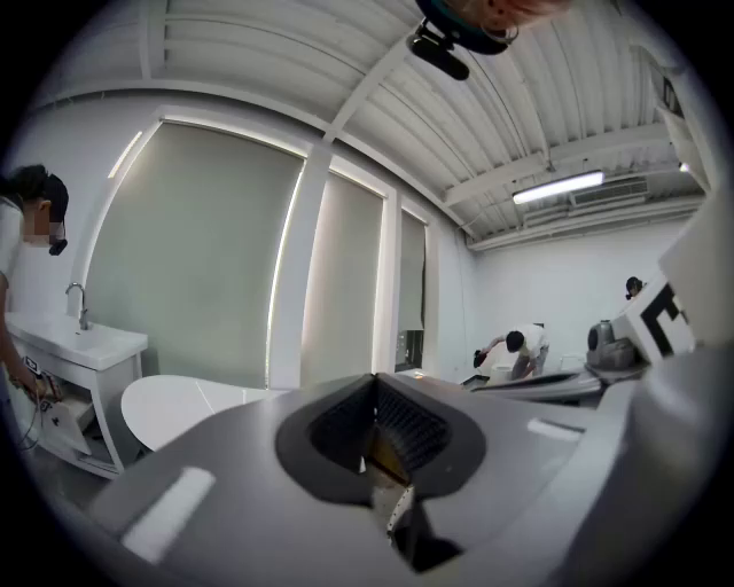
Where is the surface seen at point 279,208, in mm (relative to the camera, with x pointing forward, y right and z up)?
(1203, -719, 663)

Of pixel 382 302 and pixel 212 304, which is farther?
pixel 382 302

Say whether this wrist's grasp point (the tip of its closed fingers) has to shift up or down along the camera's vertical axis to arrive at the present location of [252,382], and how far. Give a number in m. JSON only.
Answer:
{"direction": "down", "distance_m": 0.597}

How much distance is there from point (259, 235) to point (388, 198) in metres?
1.415

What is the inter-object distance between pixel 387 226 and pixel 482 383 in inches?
116.27

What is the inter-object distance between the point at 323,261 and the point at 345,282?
0.269 m

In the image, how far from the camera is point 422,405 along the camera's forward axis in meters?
0.066

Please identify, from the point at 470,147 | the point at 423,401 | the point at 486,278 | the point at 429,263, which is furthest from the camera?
the point at 486,278

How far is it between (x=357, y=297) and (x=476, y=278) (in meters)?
2.512

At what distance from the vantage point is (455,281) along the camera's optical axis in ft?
7.818

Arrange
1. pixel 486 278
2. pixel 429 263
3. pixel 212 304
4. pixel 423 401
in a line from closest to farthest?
pixel 423 401 < pixel 212 304 < pixel 429 263 < pixel 486 278

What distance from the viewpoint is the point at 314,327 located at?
134.0 cm

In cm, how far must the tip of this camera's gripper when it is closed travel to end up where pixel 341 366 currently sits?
149.6

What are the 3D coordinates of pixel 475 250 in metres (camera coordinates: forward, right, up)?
(2.847, 1.943, 0.752)

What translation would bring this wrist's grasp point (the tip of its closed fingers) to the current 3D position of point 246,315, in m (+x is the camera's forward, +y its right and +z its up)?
(0.924, -0.859, -0.116)

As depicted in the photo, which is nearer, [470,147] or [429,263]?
[470,147]

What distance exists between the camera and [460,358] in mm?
2343

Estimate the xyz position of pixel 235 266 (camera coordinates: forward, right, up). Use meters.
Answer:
(1.010, -0.924, 0.171)

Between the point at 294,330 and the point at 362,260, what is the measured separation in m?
0.919

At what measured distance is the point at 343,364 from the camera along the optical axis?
4.811 ft

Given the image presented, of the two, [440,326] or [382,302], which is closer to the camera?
[382,302]

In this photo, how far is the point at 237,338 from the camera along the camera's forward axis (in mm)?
985

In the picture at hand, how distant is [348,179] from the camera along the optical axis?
1.608 metres

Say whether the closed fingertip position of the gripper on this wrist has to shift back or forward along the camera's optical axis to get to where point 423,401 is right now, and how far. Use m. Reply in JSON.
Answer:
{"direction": "back", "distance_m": 0.043}

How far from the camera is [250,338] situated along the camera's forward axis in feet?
3.404

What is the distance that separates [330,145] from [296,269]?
1.243 m

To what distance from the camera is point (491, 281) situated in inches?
107.95
